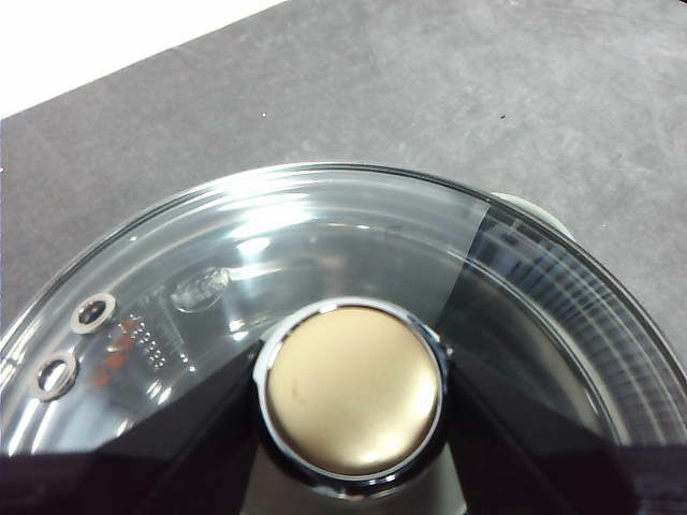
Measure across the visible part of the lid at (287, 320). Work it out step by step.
Real size ≈ 20.4 cm
Opposite edges: (17, 320), (649, 320)
Size in the image = 649 - 17 = 632 px
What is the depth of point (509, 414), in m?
0.09
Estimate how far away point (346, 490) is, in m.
0.09
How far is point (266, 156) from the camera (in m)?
0.43
